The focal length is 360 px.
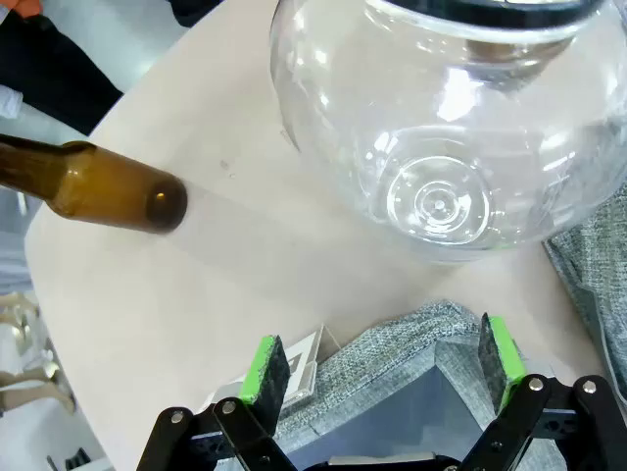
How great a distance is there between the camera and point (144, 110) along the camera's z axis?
32.3 centimetres

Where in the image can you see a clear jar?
(441, 148)

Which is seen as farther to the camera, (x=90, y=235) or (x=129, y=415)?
(x=90, y=235)

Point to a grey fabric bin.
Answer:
[411,344]

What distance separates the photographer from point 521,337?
208 millimetres

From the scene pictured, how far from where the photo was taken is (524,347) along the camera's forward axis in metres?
0.207

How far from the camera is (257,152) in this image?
0.277 metres

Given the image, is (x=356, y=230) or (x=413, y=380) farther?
(x=356, y=230)

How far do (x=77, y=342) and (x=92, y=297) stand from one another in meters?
0.063

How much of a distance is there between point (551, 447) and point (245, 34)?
424 millimetres

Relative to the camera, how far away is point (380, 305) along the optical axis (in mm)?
239

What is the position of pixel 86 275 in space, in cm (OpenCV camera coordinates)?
(-24.4, 3.7, 32.7)

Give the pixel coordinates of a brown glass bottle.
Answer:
(109, 191)

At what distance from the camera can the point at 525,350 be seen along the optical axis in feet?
0.676

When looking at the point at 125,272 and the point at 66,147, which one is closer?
the point at 66,147

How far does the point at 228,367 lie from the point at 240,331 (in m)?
0.033

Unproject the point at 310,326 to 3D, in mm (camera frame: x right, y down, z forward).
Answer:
(-3, 62, 252)

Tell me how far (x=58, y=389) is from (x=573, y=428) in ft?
6.079

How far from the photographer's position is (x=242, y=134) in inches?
11.15

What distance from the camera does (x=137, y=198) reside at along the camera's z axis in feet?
0.767
